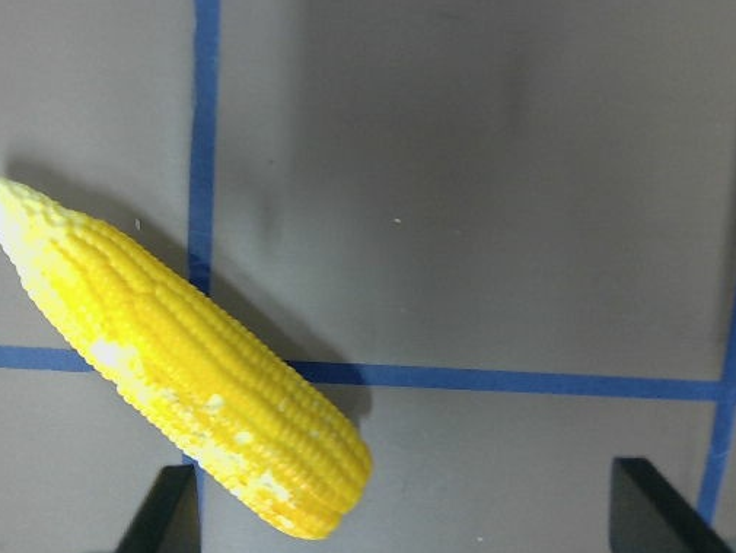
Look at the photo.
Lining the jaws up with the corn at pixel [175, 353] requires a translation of 7.6 cm left and 0.3 cm up.
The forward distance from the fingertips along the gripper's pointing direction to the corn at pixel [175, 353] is 9.0 cm.
